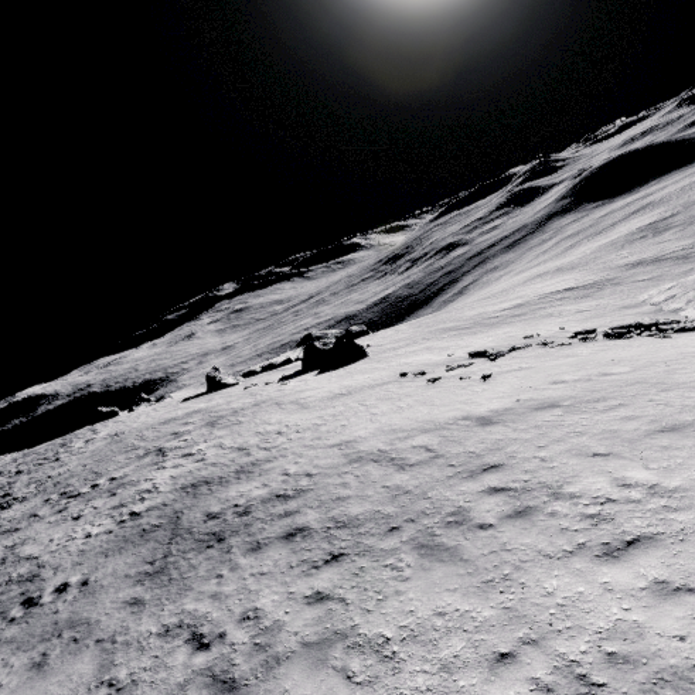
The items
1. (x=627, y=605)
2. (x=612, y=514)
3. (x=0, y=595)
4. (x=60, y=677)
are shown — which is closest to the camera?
(x=627, y=605)

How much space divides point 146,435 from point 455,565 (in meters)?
29.1

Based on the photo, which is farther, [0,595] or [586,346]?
[586,346]

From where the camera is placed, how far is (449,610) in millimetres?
7151

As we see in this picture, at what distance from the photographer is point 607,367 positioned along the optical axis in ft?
52.8

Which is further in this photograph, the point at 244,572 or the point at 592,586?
the point at 244,572

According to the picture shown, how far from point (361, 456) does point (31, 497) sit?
24927mm

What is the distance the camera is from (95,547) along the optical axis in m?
16.8

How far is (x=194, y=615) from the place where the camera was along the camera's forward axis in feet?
33.5

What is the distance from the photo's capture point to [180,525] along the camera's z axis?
1534 cm

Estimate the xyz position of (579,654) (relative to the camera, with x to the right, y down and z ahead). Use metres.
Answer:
(2.83, 3.71, 5.52)

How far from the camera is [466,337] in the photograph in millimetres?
36511

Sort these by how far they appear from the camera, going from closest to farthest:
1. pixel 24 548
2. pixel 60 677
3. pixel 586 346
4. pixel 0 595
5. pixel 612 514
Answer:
pixel 612 514 < pixel 60 677 < pixel 0 595 < pixel 24 548 < pixel 586 346

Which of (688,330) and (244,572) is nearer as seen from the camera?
(244,572)

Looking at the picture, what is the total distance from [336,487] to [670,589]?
342 inches

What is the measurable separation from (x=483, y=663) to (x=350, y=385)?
21.4 meters

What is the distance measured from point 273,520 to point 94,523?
417 inches

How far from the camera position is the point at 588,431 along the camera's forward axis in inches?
428

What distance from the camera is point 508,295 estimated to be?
5676 cm

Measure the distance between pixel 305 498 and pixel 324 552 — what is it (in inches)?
124

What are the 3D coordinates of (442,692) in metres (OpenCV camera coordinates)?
(1.22, 4.34, 5.92)

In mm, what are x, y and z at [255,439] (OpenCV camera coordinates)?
(-4096, 4160, 21347)

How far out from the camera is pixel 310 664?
742cm
